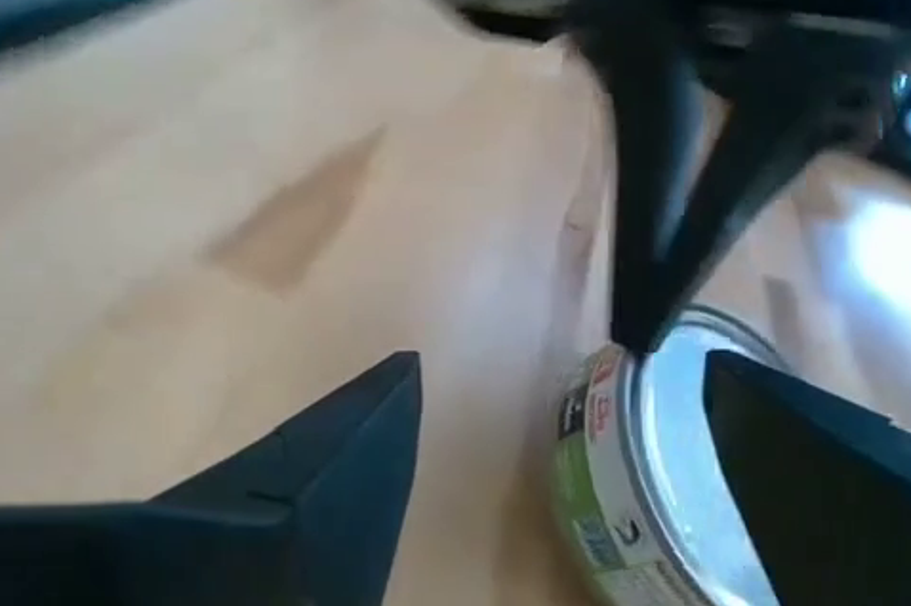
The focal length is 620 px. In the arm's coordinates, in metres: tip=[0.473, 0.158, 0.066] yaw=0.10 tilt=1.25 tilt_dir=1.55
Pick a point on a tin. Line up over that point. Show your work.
Tin: pixel (643, 469)
Spot straight below the gripper: (456, 553)
Gap right in the picture ≈ 0.028 m
Gap up in the picture ≈ 0.003 m
Picture right, in the arm's axes = (cos(yaw), sin(yaw)) = (cos(0.10), sin(0.10)) = (0.995, 0.100)
Picture up, in the arm's axes = (-sin(yaw), cos(yaw)) = (-0.100, 0.995)
Move = gap right × picture right + gap up × picture up = 0.028 × (0.995, 0.100) + 0.003 × (-0.100, 0.995) = (0.028, 0.006) m
Goal = tip + move = (0.473, 0.158) + (0.028, 0.006) = (0.501, 0.164) m
Length of the move = √(0.028² + 0.006²) = 0.029 m
Lined up before the move (within 0.02 m)? 0.029 ≥ 0.02, so no
